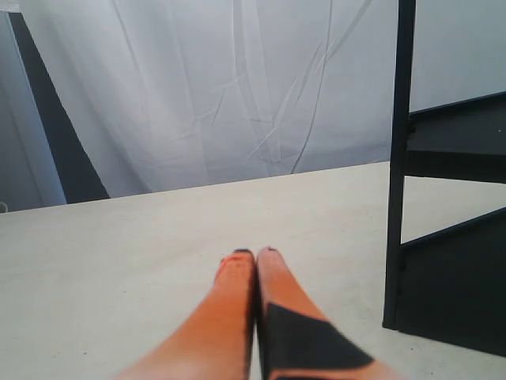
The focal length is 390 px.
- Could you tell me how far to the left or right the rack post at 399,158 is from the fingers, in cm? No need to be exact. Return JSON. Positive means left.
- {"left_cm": -11}
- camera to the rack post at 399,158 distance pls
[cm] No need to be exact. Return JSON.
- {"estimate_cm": 30}
